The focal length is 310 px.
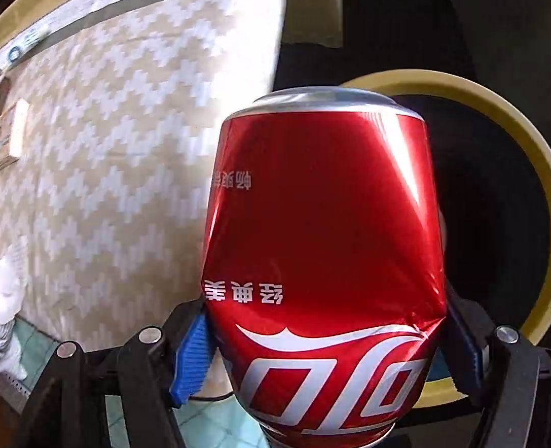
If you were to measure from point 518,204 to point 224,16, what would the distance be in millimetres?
257

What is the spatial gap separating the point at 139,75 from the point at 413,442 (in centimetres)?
108.4

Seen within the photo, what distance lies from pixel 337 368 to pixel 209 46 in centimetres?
18.7

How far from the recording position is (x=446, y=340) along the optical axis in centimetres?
8.3

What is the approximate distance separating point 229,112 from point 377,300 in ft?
0.441

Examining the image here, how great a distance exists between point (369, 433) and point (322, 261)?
62 millimetres

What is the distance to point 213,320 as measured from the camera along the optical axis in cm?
9.5

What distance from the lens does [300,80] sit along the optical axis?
868 millimetres

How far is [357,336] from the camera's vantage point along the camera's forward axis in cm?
7.9

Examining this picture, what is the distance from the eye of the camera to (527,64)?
40.8cm

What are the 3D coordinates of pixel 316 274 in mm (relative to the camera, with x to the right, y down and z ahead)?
(10, 13, 81)

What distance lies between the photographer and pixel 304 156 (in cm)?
7.8

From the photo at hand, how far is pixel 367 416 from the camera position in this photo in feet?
0.260

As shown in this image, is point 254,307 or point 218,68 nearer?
point 254,307

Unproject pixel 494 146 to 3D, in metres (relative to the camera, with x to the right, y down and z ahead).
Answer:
(0.164, -0.056, 0.188)

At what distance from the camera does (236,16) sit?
0.171 meters

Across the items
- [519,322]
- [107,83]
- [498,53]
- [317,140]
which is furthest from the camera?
[498,53]

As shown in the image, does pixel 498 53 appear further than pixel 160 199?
Yes

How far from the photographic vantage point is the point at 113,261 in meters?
0.178

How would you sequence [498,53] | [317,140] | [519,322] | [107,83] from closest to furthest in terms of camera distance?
[317,140] → [519,322] → [107,83] → [498,53]

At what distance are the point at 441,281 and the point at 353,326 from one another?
29mm

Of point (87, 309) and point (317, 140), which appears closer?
point (317, 140)

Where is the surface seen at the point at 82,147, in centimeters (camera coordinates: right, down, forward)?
(-14.4, -5.1, 19.4)
